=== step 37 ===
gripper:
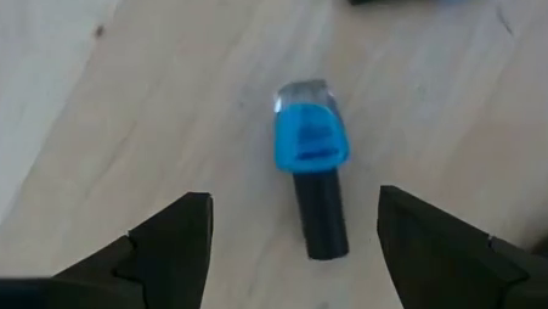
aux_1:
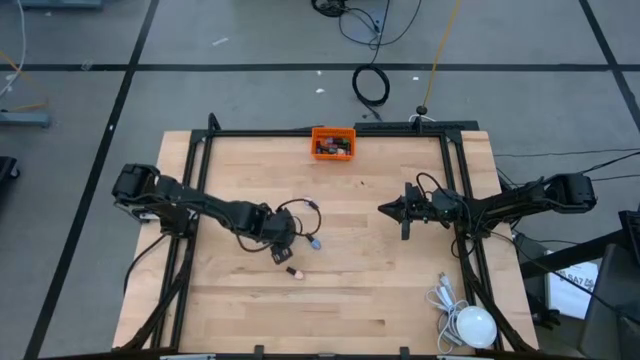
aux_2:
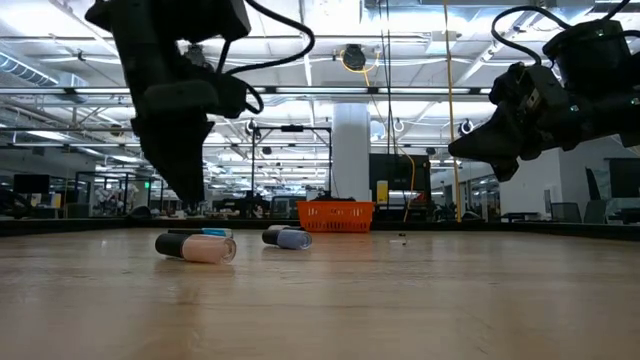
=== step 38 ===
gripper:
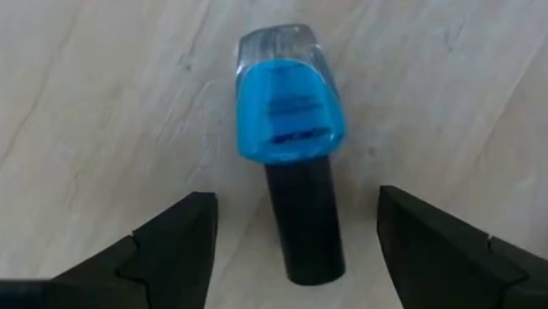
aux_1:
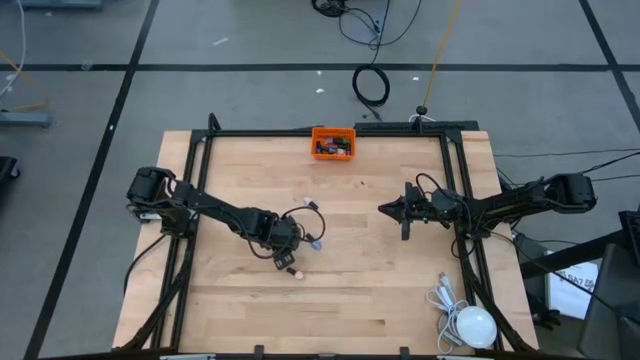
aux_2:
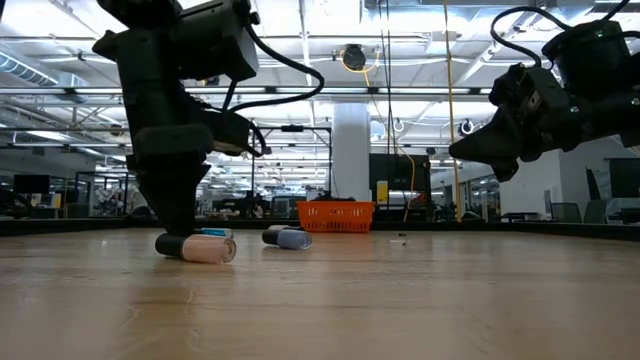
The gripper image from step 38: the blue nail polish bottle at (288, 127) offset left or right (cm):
left: 0.3
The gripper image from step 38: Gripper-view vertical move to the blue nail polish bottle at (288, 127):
up
